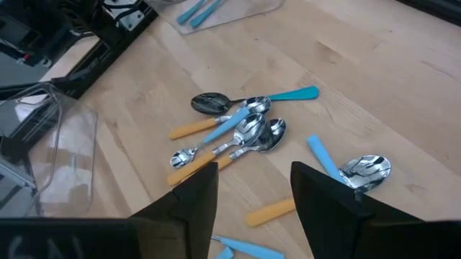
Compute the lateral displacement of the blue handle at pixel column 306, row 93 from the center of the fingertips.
right by 4.0 inches
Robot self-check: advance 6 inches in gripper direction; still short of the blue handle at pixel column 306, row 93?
yes
